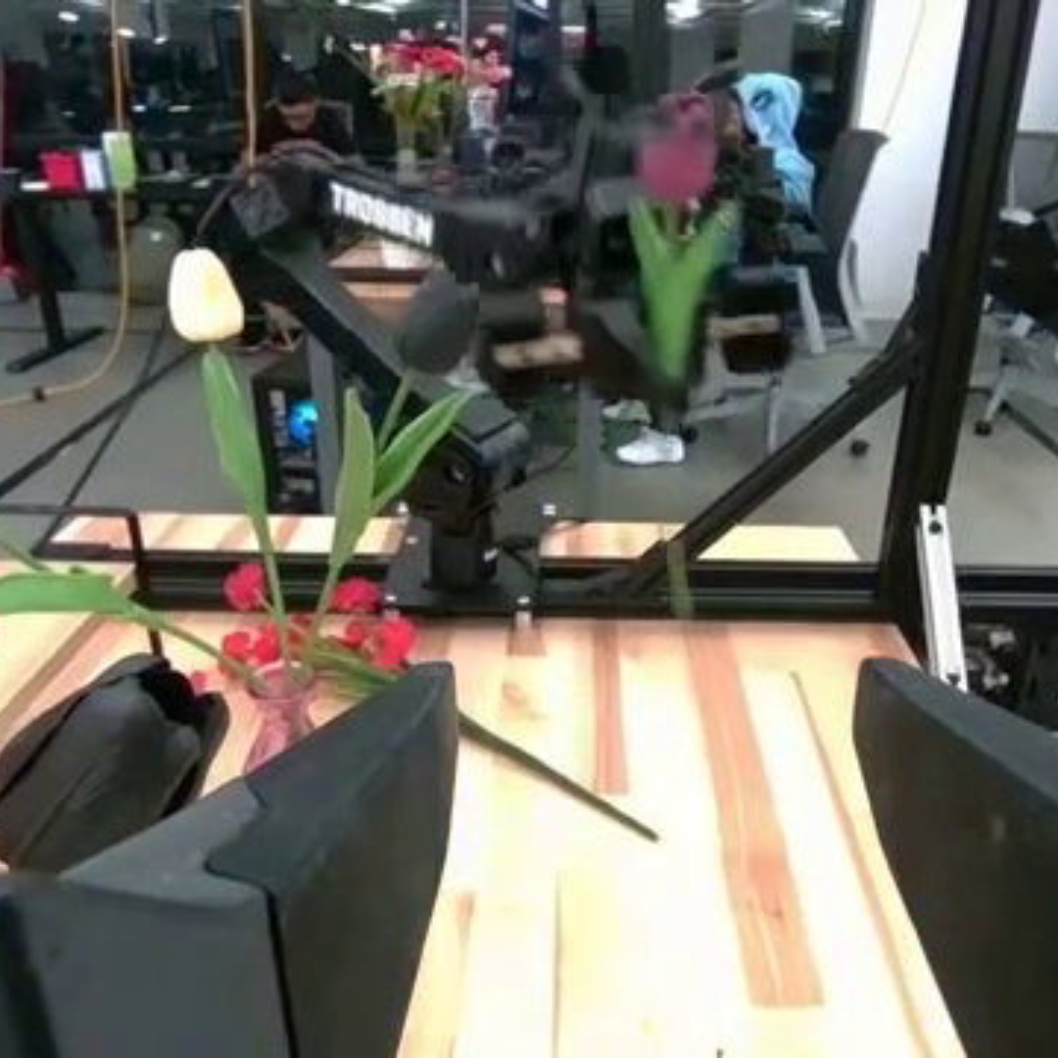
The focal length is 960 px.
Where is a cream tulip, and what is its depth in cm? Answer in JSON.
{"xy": [204, 298], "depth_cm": 47.1}
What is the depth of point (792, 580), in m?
0.82
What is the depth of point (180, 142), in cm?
423.9
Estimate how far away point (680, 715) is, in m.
0.67
